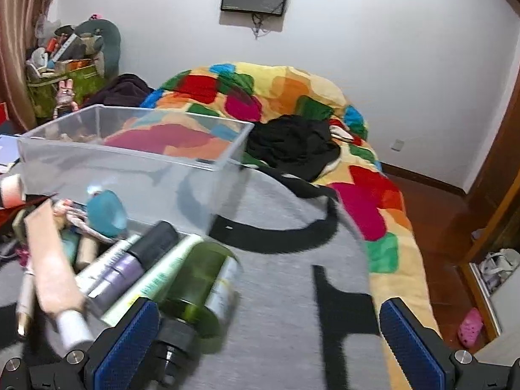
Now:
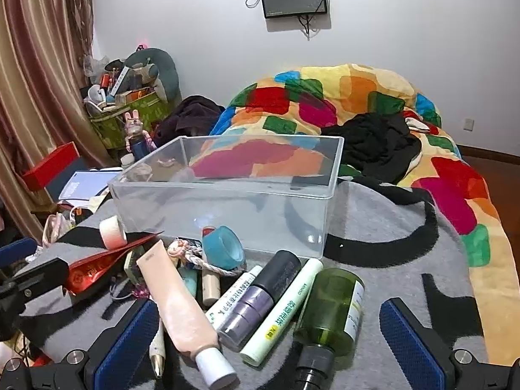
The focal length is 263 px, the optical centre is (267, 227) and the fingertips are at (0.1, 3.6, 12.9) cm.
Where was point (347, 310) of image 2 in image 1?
[212, 285]
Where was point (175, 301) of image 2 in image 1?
[50, 260]
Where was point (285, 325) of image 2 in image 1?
[152, 297]
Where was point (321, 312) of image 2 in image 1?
[189, 287]
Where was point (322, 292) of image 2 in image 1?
[195, 267]
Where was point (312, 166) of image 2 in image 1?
[219, 152]
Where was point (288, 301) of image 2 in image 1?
[158, 272]
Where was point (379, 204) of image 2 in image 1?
[280, 194]
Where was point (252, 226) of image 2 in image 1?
[146, 200]
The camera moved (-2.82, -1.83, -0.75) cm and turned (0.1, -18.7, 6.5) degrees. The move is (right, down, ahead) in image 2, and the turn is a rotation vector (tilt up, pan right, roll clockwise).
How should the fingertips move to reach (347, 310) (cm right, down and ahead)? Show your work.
Match in image 1: (212, 285)
Lens distortion: too large to triangulate
Depth ≈ 15.4 cm
Right of the camera ≈ 5.0 cm
Down from the camera ≈ 5.3 cm
Offset = (right, down, depth) − fingertips = (5.0, 5.3, 15.4) − (0.1, 3.6, 12.9) = (4.9, 1.7, 2.5) cm
Between the fingers? no
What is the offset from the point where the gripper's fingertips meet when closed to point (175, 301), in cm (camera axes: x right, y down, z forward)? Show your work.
Match in image 1: (50, 260)
Lens distortion: too large to triangulate
Depth ≈ 18.5 cm
Right of the camera ≈ -7.0 cm
Down from the camera ≈ 5.6 cm
Offset = (right, down, depth) − fingertips = (-7.0, 5.6, 18.5) − (0.1, 3.6, 12.9) = (-7.1, 2.0, 5.6) cm
Between the fingers? no
